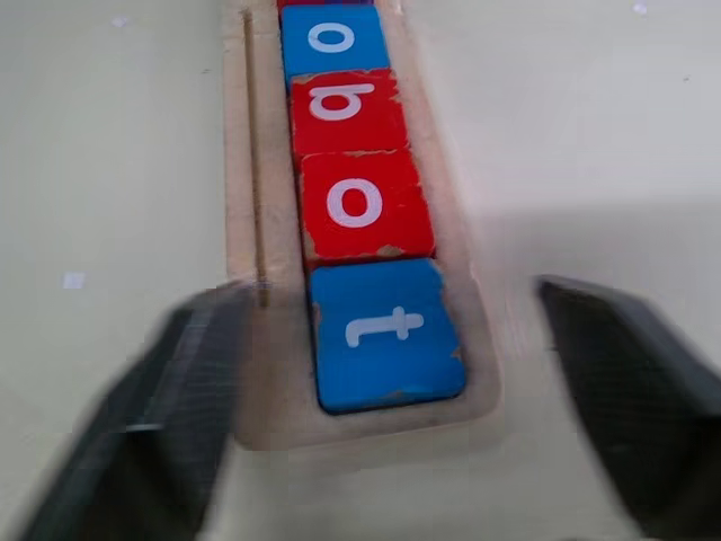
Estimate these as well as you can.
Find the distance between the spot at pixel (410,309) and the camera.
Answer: About 98 mm.
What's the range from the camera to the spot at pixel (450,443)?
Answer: About 95 mm.
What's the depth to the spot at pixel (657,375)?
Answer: About 65 mm.
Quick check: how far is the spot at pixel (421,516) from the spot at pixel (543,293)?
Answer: About 53 mm.
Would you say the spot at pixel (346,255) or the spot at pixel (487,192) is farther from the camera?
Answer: The spot at pixel (487,192).
